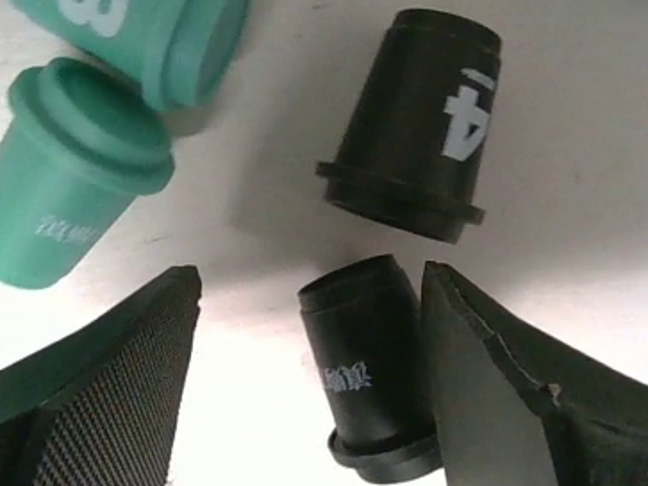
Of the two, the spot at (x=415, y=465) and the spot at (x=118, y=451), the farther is the spot at (x=415, y=465).
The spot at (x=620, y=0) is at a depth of 0.159 m.
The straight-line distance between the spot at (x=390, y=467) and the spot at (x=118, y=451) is 0.072 m.
